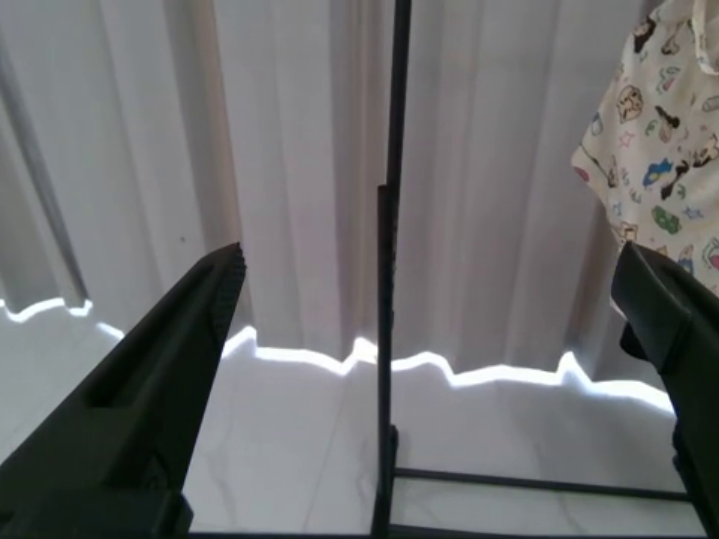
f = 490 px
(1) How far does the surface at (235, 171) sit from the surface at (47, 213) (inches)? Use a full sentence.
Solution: The real-world distance between the surface at (47, 213) and the surface at (235, 171) is approximately 24.7 inches.
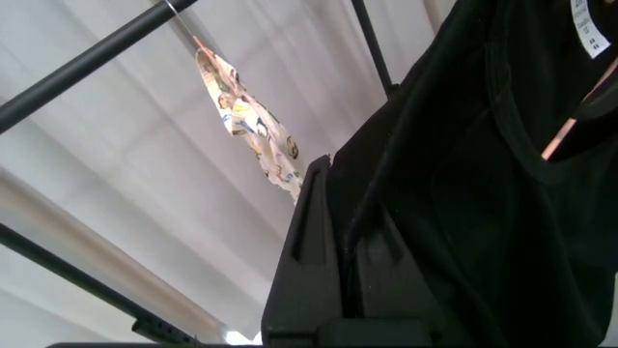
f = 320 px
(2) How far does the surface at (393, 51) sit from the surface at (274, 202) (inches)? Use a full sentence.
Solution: The real-world distance between the surface at (274, 202) and the surface at (393, 51) is approximately 27.7 inches.
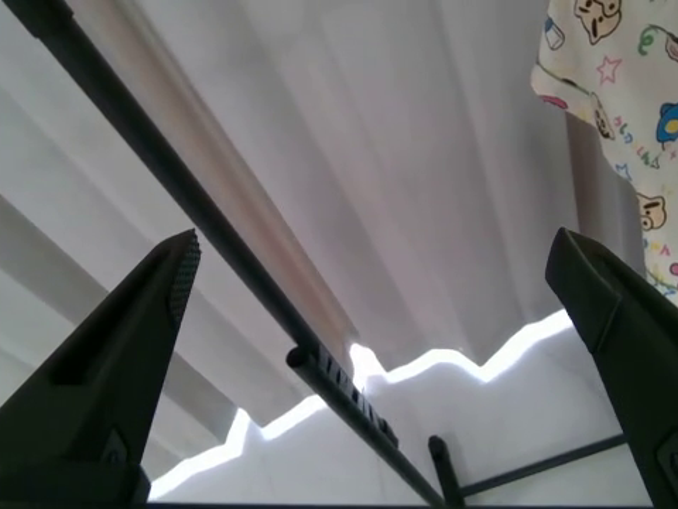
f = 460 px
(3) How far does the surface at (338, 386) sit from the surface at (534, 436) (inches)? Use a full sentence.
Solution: The real-world distance between the surface at (534, 436) and the surface at (338, 386) is approximately 29.1 inches.
